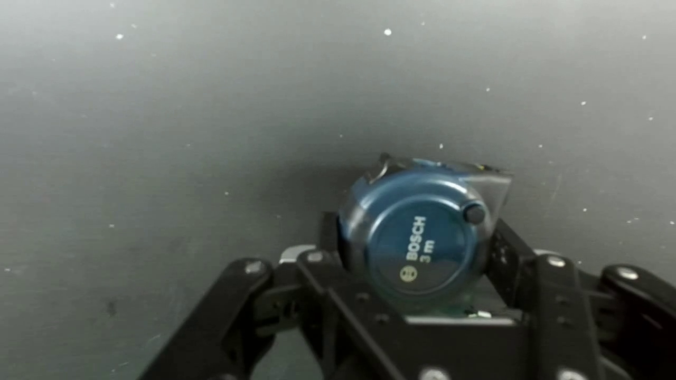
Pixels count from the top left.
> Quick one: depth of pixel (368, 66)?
7.2 inches
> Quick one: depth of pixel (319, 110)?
7.4 inches
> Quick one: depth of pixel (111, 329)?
9.1 inches
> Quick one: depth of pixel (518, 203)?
8.1 inches
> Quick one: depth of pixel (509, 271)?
5.4 inches
